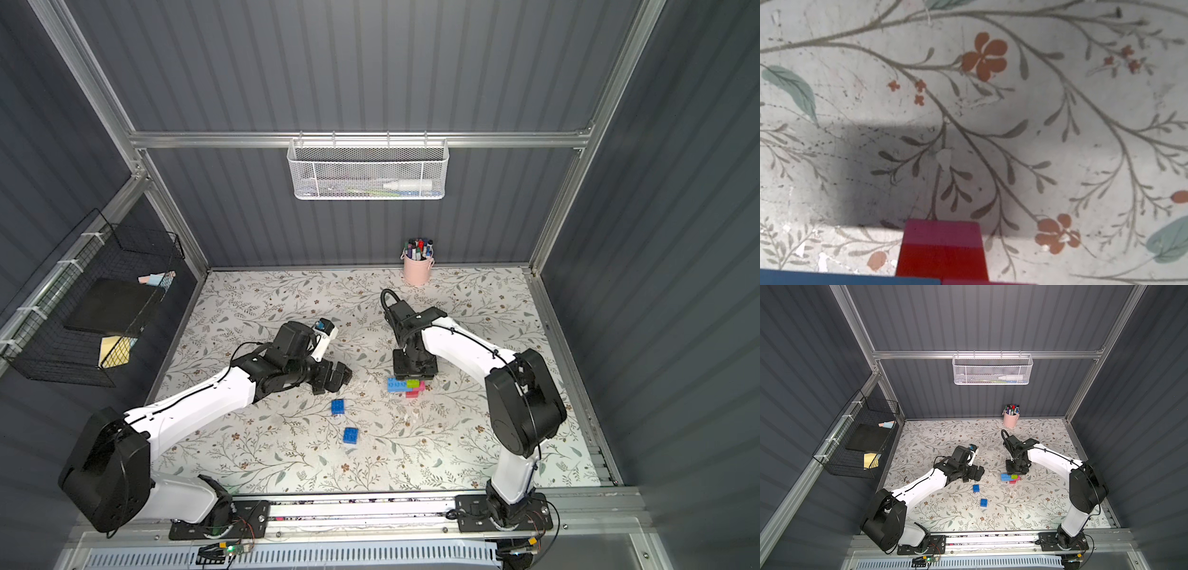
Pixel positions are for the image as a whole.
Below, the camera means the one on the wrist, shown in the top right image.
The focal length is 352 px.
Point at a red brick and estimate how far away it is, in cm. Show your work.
Position in the image: (940, 261)
Endpoints: (900, 247), (984, 252)
Size in the image = √((984 − 900)² + (252 − 247)²) = 84 px
Real size ≈ 3.2 cm
Distance from the camera = focal length × real size / size in the image = 352 × 3.2 / 84 = 13.4 cm
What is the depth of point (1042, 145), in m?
0.138
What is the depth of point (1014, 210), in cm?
14.8
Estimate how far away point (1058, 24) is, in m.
0.122
